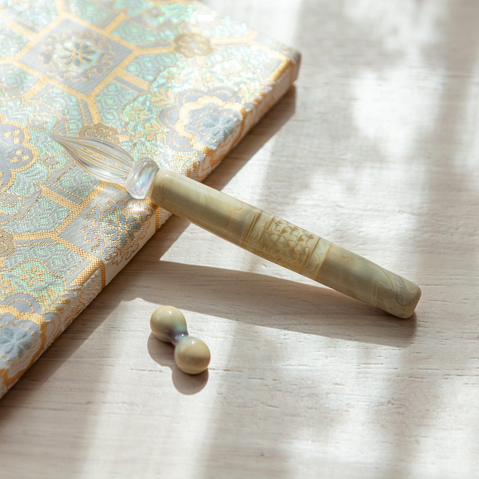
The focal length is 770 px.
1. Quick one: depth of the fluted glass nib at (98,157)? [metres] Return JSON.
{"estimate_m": 0.250}
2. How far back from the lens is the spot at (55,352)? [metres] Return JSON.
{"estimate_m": 0.228}
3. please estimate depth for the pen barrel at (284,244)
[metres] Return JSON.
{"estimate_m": 0.234}
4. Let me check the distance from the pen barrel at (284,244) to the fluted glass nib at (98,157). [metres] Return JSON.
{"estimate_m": 0.068}
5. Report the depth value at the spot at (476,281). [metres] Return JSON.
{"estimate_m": 0.249}
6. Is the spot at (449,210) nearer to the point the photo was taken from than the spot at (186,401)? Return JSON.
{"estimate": false}
